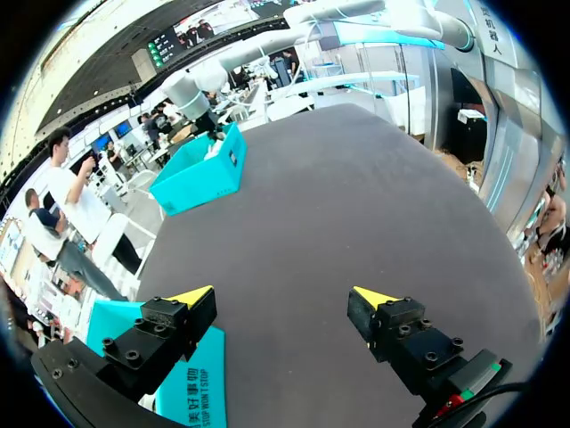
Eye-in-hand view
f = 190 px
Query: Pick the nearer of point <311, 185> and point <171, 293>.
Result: point <171, 293>
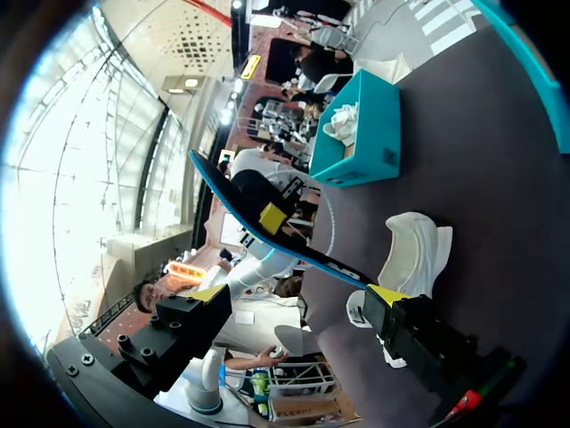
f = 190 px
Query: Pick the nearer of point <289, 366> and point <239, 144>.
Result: point <289, 366>
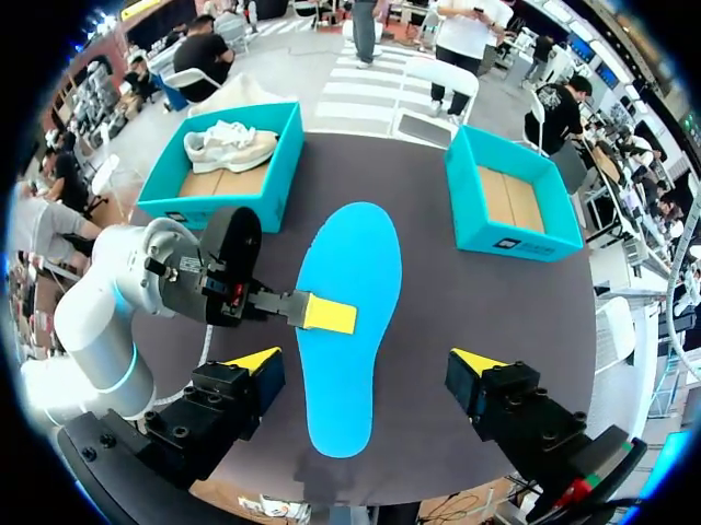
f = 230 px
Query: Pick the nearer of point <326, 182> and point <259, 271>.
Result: point <259, 271>
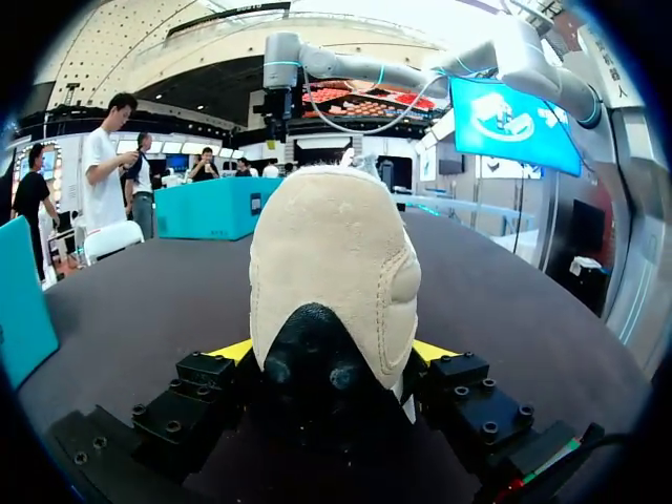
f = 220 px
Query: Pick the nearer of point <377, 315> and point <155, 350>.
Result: point <377, 315>
